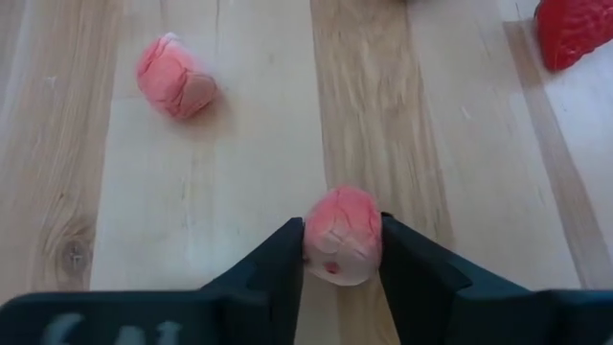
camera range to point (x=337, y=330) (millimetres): 107
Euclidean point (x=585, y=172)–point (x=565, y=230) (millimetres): 27
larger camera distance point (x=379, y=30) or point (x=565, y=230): point (x=379, y=30)
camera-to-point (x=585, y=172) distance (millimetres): 125
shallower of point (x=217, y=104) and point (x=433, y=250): point (x=433, y=250)
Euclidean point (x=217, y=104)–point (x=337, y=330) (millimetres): 99
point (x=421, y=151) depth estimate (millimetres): 126
